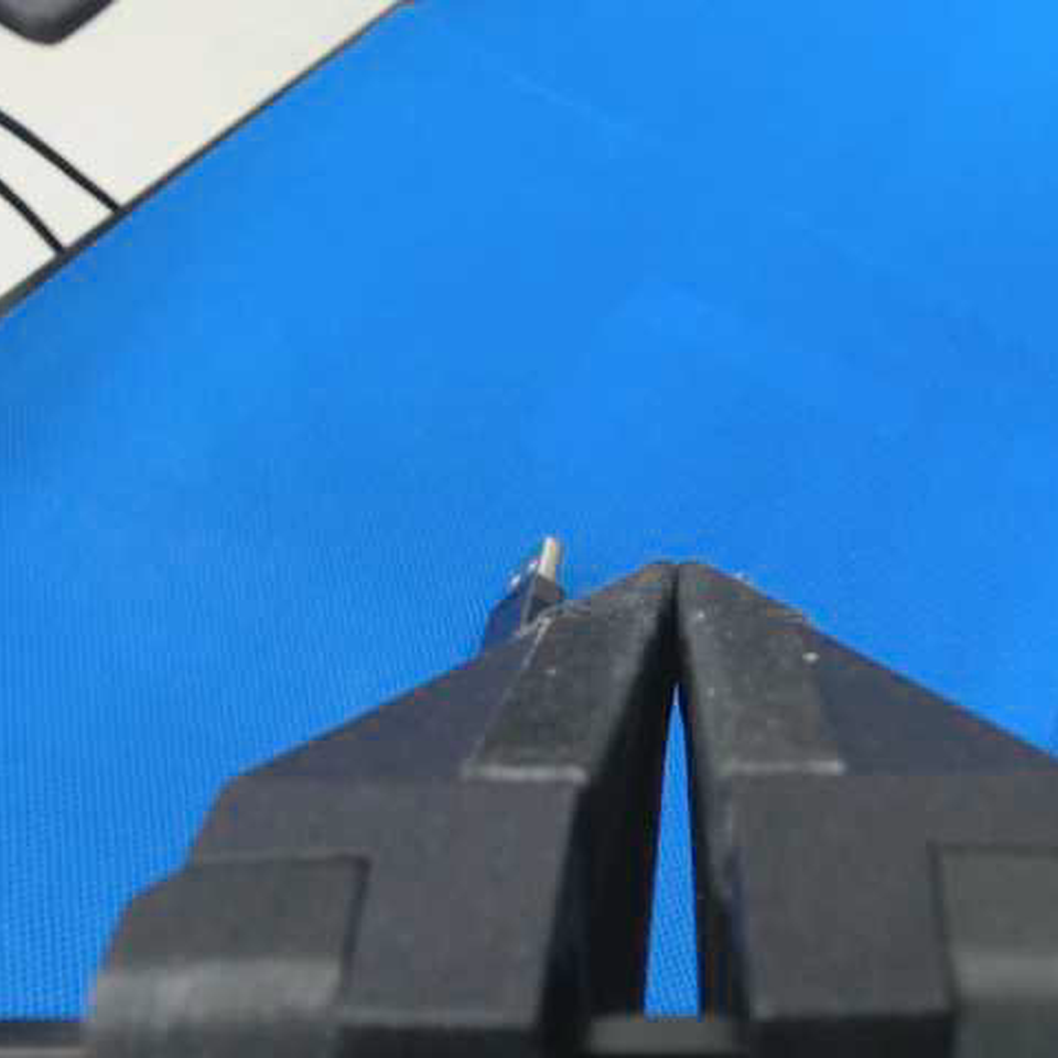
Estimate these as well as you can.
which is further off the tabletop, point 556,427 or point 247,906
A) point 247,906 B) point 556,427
A
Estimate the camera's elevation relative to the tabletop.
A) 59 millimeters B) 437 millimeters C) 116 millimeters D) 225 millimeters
D
